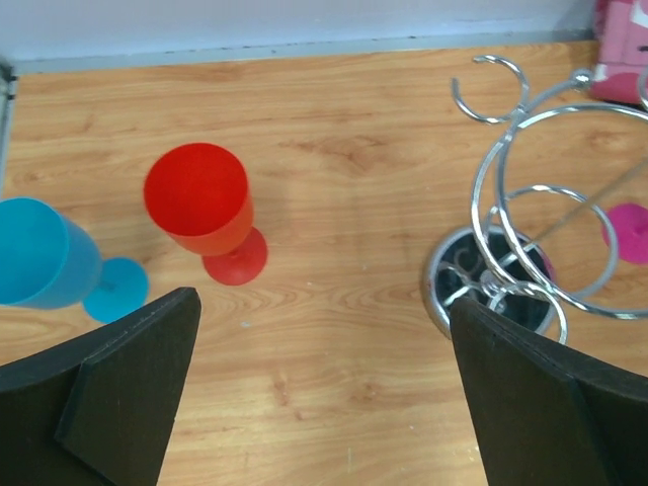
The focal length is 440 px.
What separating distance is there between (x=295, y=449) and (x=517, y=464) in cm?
38.1

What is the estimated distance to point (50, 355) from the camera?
8.8 centimetres

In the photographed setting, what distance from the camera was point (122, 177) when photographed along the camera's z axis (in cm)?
52.4

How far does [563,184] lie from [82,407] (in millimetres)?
567

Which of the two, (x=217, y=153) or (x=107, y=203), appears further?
(x=107, y=203)

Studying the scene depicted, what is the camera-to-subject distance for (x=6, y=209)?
13.29 inches

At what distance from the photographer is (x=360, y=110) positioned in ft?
1.82

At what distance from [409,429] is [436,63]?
0.45 m

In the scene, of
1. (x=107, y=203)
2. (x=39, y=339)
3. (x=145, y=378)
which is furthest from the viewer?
(x=107, y=203)

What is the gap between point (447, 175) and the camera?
52.8 centimetres

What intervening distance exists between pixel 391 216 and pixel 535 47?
12.60 inches

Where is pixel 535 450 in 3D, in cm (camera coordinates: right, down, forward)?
(4.3, 4.2, 8.8)

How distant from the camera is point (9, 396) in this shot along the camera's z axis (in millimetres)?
62

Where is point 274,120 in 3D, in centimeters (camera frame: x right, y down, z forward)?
(-6.2, -15.3, 54.9)

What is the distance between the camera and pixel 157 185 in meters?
0.35

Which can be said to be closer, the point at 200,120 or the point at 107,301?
the point at 107,301

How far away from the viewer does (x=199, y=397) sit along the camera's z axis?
0.45m

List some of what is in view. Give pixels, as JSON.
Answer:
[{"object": "red glass", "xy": [196, 197]}, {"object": "blue glass", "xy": [19, 253]}]
